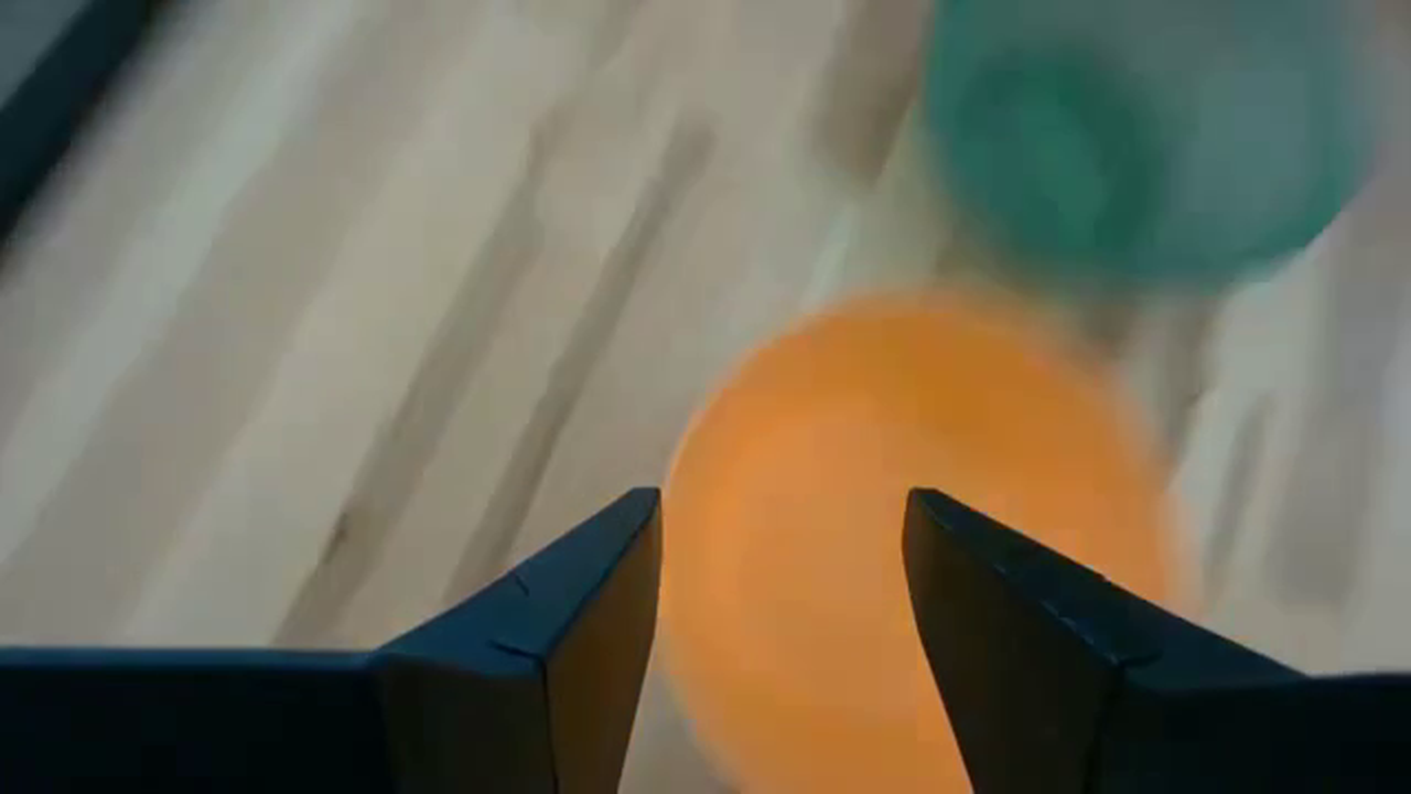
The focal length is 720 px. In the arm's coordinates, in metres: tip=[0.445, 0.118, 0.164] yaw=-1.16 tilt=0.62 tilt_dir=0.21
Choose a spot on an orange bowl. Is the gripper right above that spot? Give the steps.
Orange bowl: pixel (827, 519)
Spot straight below the gripper: (681, 565)
Gap right in the picture ≈ 0.056 m
Gap up in the picture ≈ 0.017 m
Picture right, in the arm's axes = (cos(yaw), sin(yaw)) = (cos(-1.16), sin(-1.16)) = (0.399, -0.917)
Picture up, in the arm's axes = (-sin(yaw), cos(yaw)) = (0.917, 0.399)
Move = gap right × picture right + gap up × picture up = 0.056 × (0.399, -0.917) + 0.017 × (0.917, 0.399) = (0.038, -0.045) m
Target = tip + move = (0.445, 0.118) + (0.038, -0.045) = (0.483, 0.073) m
Length of the move = √(0.038² + (-0.045)²) = 0.059 m
Lined up (within 0.02 m)? 0.059 ≥ 0.02, so no
